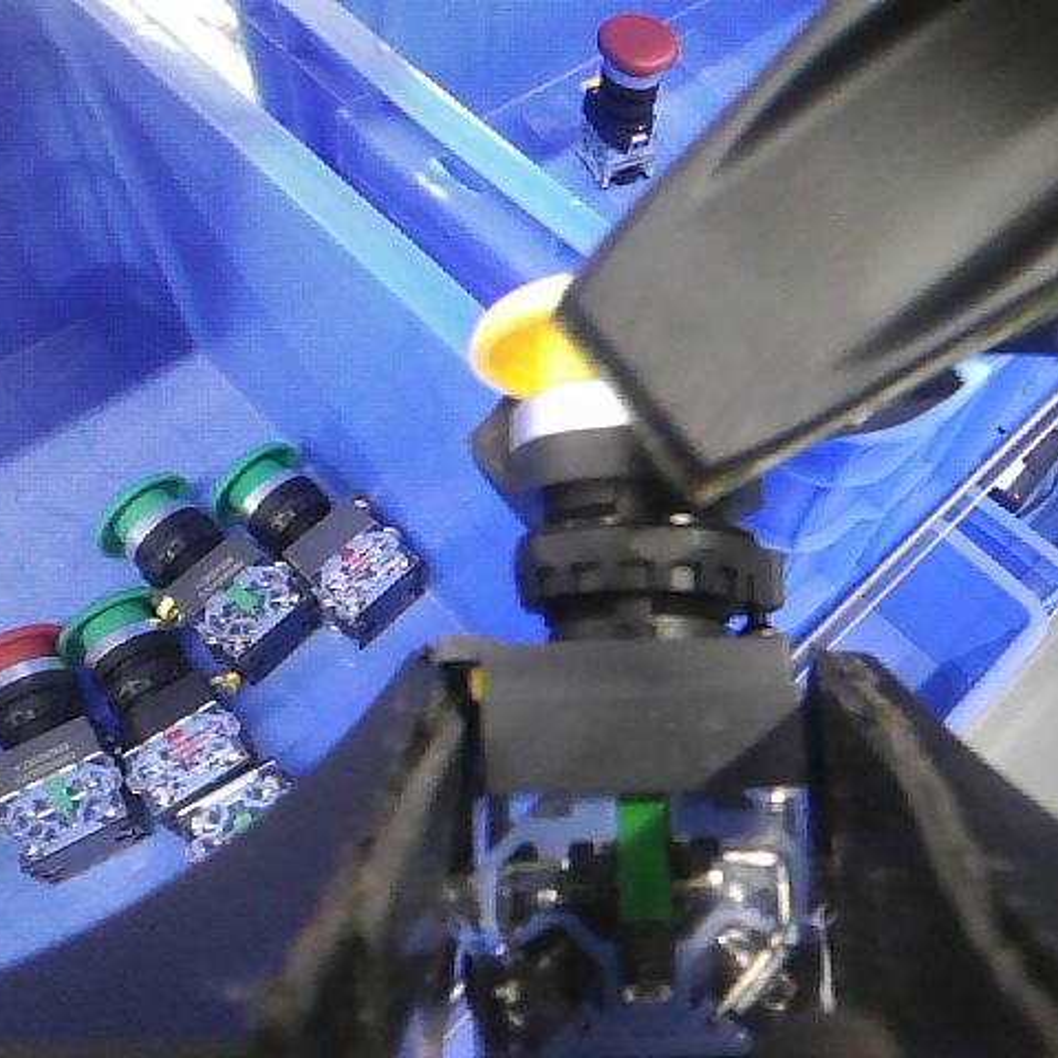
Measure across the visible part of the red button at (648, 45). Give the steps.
Physical size ≈ 3.8 cm
Endpoints: (598, 45), (677, 45)
Size in pixels = 677 − 598 = 79 px
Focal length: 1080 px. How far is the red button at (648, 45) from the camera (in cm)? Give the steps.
Depth = focal length × physical size / size in pixels = 1080 × 3.8 / 79 = 51.9 cm
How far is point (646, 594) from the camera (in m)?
0.106
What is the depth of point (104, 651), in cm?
36.3
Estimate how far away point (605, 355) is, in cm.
9.6
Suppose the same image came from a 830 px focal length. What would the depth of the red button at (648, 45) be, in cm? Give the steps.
Depth = focal length × physical size / size in pixels = 830 × 3.8 / 79 = 39.9 cm
